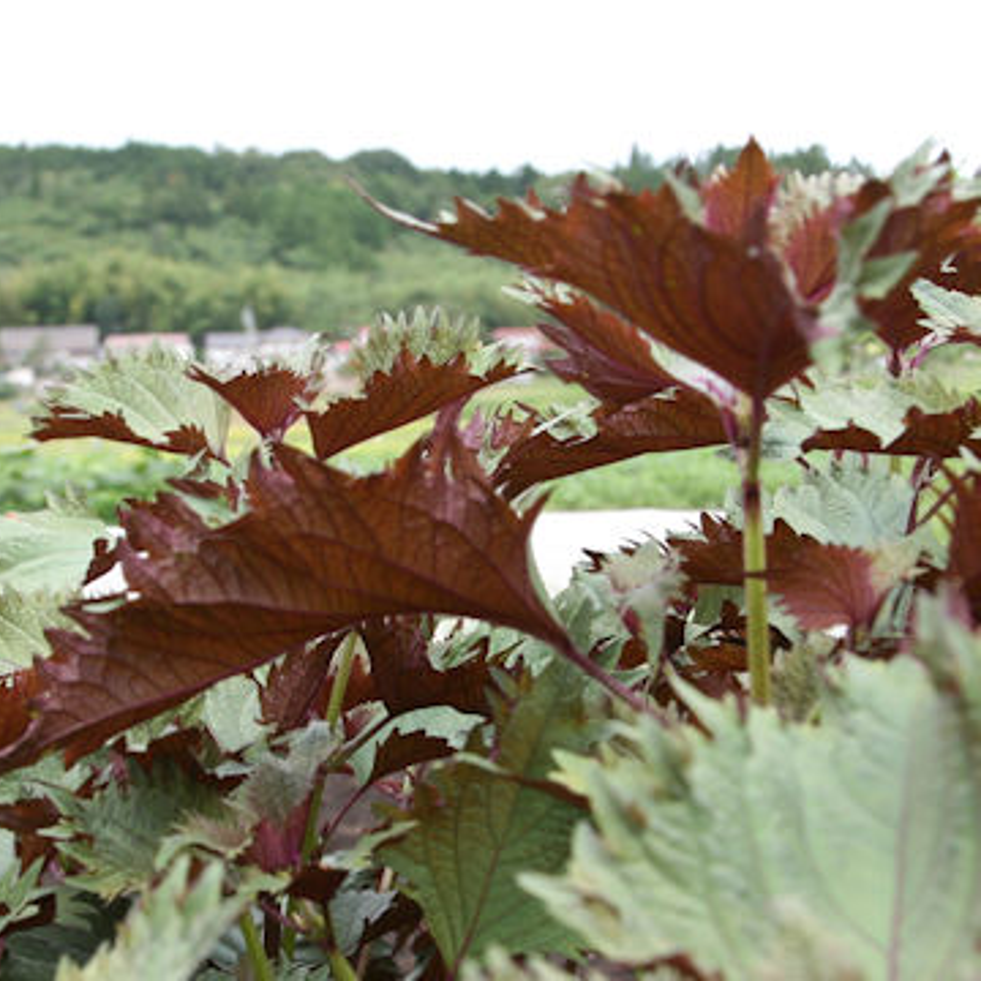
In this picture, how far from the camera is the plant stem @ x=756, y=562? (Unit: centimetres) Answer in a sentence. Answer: The plant stem @ x=756, y=562 appears at a camera distance of 44.5 centimetres.
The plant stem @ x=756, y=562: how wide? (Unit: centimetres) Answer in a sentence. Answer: Measured across, the plant stem @ x=756, y=562 comes to 0.5 centimetres.
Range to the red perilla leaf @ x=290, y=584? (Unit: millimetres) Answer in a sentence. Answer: The red perilla leaf @ x=290, y=584 has a depth from the camera of 444 millimetres.
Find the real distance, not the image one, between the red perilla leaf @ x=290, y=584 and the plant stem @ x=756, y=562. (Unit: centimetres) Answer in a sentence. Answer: From the red perilla leaf @ x=290, y=584 to the plant stem @ x=756, y=562 it is 11.1 centimetres.
